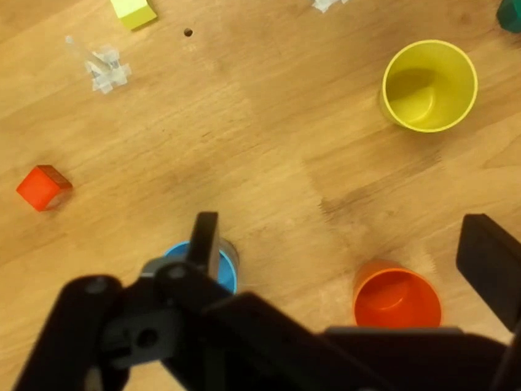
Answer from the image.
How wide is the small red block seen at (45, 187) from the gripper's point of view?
I'd estimate 4.4cm.
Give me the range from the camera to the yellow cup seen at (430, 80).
45.6cm, roughly.
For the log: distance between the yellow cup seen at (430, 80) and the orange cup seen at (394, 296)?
It's about 22.6cm.
